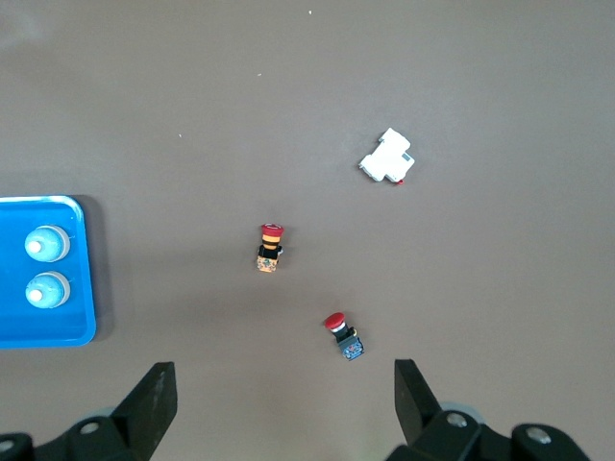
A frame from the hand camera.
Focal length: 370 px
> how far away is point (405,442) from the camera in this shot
69.0 cm
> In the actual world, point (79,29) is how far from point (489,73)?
67.9 cm
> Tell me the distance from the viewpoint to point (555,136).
61.6 cm
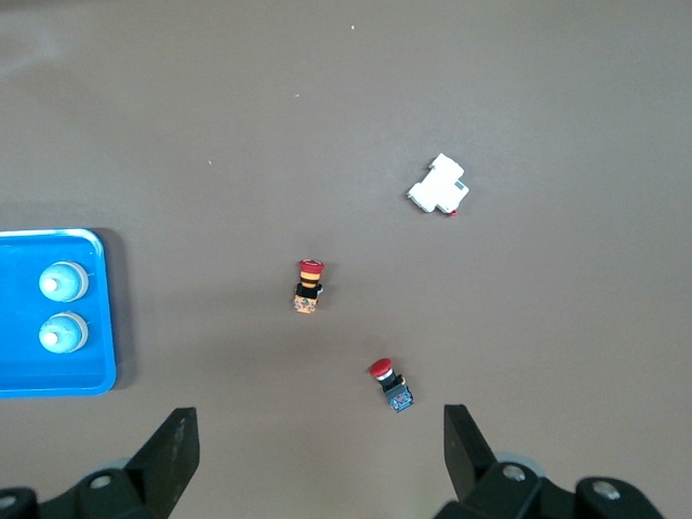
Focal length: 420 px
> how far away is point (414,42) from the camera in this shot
61.5 cm
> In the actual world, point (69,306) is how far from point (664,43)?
99.2 cm
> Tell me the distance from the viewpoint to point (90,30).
62.5 cm
